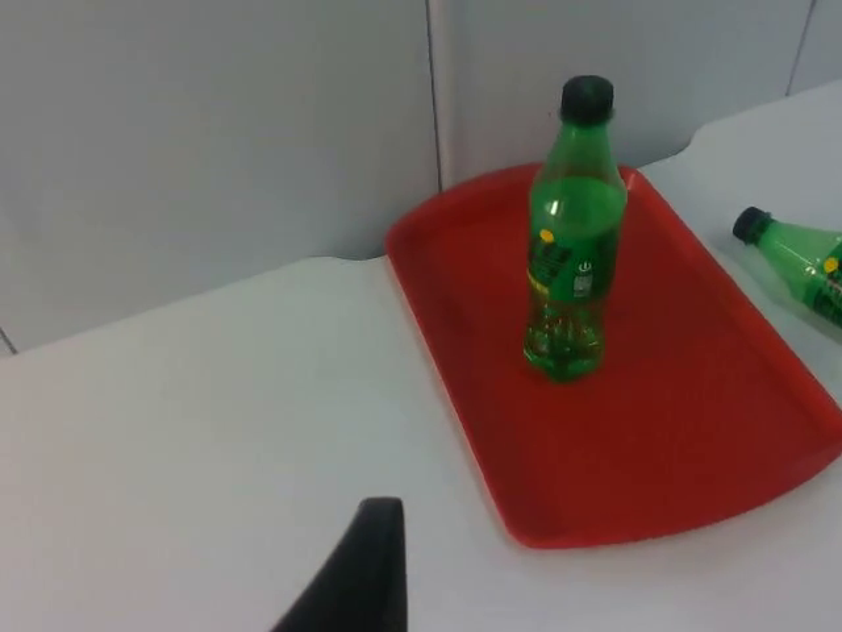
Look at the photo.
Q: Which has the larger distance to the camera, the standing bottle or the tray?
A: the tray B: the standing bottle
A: A: the tray
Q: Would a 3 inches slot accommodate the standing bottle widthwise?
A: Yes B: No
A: A: Yes
